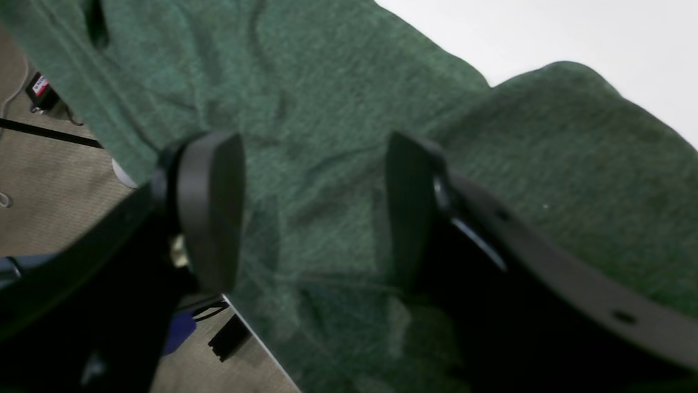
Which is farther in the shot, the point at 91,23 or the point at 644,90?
the point at 91,23

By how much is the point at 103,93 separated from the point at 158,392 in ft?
3.170

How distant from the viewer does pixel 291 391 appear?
0.890m

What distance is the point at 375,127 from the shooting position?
8.48 inches

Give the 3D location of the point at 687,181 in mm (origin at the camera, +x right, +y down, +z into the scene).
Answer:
(150, -7, 175)

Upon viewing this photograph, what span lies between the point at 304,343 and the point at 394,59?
0.540 ft

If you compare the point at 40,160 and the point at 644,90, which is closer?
the point at 644,90

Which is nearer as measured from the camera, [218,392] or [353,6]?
[353,6]

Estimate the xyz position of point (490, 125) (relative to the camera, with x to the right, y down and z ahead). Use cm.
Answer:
(6.7, -3.4, 18.4)

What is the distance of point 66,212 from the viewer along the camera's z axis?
110.6 centimetres

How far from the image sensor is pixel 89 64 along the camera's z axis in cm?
26.1

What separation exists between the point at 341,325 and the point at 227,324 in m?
0.775

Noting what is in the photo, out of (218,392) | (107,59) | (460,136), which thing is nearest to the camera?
(460,136)

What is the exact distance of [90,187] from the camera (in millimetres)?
1085

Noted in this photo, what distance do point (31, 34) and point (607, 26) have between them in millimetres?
389

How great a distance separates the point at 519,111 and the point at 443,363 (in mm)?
130

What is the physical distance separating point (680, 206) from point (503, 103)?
8.5 cm

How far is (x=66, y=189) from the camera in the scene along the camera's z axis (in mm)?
1109

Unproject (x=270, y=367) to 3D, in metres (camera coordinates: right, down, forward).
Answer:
(-0.184, 0.399, 0.904)

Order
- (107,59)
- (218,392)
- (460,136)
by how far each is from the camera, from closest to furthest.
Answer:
(460,136)
(107,59)
(218,392)

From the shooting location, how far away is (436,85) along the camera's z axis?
8.29 inches

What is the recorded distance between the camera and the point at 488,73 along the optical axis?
0.213 meters

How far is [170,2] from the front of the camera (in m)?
0.250
